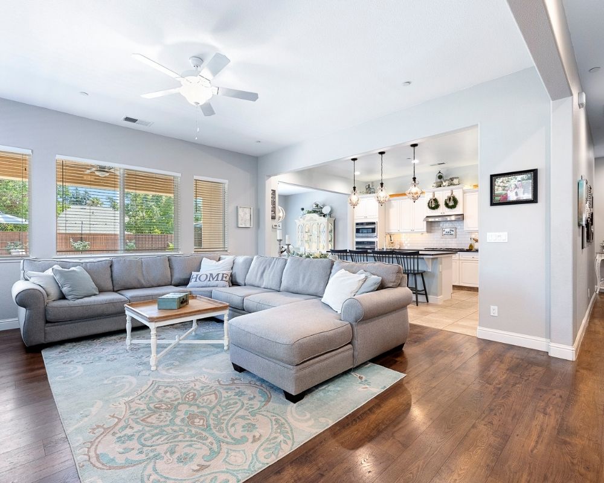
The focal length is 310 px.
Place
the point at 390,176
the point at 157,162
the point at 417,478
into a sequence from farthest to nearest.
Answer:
the point at 390,176, the point at 157,162, the point at 417,478

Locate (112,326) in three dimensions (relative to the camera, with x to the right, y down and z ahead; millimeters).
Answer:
(-2217, 997, 3645)

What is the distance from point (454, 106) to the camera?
370 centimetres

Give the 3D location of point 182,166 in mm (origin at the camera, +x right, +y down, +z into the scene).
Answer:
(-2098, -1316, 5465)

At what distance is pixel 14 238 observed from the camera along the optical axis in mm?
4000

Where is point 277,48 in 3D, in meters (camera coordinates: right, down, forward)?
(-0.22, -1.77, 2.86)

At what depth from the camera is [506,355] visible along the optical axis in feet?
9.87

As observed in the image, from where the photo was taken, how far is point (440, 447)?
1696 mm

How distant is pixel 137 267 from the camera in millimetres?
4469

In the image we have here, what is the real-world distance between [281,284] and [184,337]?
136 centimetres

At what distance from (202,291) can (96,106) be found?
2791mm

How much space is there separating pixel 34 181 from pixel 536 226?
5.98 meters

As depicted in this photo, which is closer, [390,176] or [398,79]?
[398,79]

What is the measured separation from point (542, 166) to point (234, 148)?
15.6ft

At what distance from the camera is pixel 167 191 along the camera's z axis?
5.37 m

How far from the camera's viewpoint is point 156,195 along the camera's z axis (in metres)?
5.26

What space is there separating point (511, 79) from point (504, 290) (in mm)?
2230

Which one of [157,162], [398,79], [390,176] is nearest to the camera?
[398,79]

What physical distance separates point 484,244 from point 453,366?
4.91ft

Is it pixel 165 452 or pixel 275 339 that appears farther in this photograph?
pixel 275 339

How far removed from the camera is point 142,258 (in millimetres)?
4625

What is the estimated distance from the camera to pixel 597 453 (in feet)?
5.42

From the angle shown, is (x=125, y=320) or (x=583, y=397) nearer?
(x=583, y=397)
